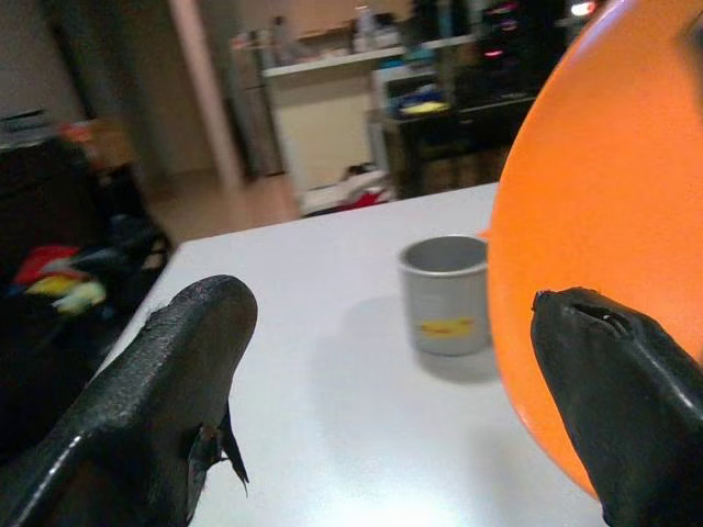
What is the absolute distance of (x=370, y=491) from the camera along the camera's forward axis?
0.26 metres

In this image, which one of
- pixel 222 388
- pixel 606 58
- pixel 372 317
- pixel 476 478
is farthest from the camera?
pixel 372 317

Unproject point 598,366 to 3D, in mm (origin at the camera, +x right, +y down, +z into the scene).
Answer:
(42, 18, 77)

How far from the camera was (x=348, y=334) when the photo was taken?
0.41m

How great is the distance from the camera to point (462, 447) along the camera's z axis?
0.28 m

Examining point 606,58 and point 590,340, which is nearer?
point 590,340

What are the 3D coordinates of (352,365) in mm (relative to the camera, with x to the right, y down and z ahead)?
(-2, 84, 370)

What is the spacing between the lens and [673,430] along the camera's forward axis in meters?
0.06

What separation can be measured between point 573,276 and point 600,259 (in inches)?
0.44

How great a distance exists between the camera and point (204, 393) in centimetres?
7.3

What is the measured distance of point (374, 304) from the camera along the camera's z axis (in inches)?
17.63

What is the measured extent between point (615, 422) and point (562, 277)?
0.374 ft

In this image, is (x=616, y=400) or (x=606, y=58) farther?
(x=606, y=58)

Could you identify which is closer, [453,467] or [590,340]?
[590,340]

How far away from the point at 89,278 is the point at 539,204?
123.9cm

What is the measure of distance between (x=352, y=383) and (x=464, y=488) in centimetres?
12.0

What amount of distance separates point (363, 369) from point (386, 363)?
0.02 m

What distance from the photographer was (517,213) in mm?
192

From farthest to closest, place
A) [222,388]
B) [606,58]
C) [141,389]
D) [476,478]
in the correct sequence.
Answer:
[476,478] → [606,58] → [222,388] → [141,389]

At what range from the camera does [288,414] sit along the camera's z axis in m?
0.33

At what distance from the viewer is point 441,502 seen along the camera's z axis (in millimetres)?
249

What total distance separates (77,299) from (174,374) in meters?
1.25

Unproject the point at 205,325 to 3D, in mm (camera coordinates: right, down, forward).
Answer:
(-25, 10, 76)
